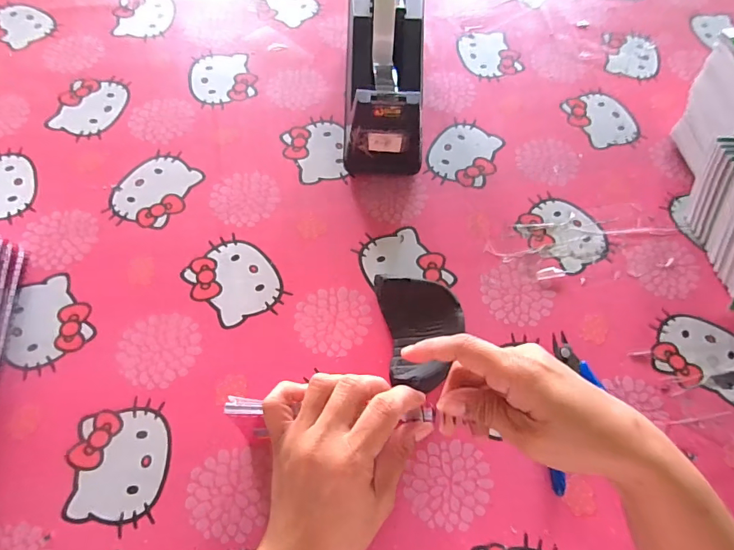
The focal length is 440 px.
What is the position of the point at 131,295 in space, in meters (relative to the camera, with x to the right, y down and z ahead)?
(-0.207, 0.018, 0.384)

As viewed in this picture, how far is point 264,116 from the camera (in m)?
0.478

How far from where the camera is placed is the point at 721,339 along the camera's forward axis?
1.281 ft

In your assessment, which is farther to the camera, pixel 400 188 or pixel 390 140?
pixel 400 188

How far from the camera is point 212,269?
0.400m

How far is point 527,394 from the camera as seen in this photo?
23.9cm

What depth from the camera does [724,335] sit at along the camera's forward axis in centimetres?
39.1

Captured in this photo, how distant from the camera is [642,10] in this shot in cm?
58.1

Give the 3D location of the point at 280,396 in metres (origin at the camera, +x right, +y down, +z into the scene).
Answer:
(-0.053, 0.075, 0.267)

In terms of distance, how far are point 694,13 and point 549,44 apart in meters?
0.223

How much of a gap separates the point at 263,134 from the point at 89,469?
1.120 ft

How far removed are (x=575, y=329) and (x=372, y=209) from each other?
0.216 metres

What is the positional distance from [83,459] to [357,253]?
273mm

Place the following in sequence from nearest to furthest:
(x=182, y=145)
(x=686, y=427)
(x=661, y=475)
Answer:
(x=661, y=475)
(x=686, y=427)
(x=182, y=145)

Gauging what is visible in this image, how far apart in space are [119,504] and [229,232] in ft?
0.771

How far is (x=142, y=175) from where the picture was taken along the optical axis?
0.439 metres

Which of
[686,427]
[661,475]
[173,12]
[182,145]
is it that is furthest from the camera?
[173,12]

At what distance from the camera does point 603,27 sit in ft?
1.845

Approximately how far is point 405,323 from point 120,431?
0.792 ft

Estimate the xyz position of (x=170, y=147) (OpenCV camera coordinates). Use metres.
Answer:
(-0.206, -0.134, 0.455)

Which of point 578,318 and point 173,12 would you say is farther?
point 173,12

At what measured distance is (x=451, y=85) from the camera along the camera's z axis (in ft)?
1.662

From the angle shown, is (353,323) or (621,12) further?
(621,12)
